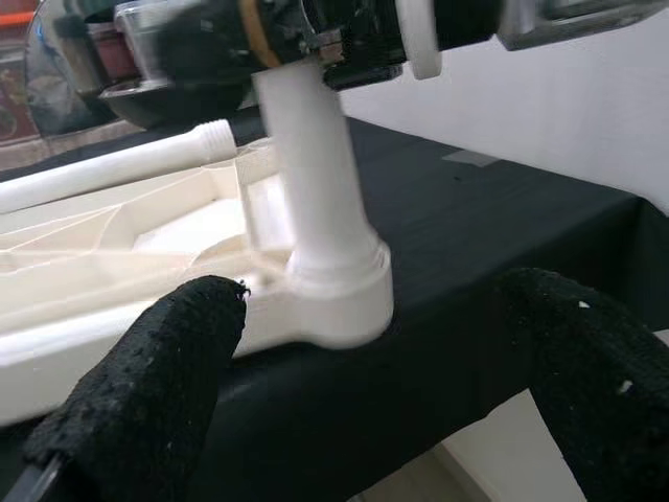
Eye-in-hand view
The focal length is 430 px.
Question: Taking 10 cm as the threshold, is point [465, 312] beyond it from the camera? Answer yes or no.
Answer: Yes.

Question: point [370, 366] or point [529, 257] nearer to camera
Use a full sentence.
Answer: Out of point [370, 366] and point [529, 257], closest to the camera is point [370, 366].

Question: What distance separates point [340, 222] from point [465, 312]? Use a full sentence.
Answer: The distance separating point [340, 222] and point [465, 312] is roughly 10.1 cm.

Question: Along the camera's optical axis, how much farther is point [632, 176] than point [340, 222]? Use a full sentence.
Answer: The extra depth of point [632, 176] over point [340, 222] is 10.5 cm.

Question: I'd like the distance from the camera to point [446, 253]. Use a full sentence.
Answer: In camera coordinates, point [446, 253] has a depth of 30.9 cm.

Question: Is point [440, 266] less than 10 cm from the camera? Answer yes or no.
Answer: No.

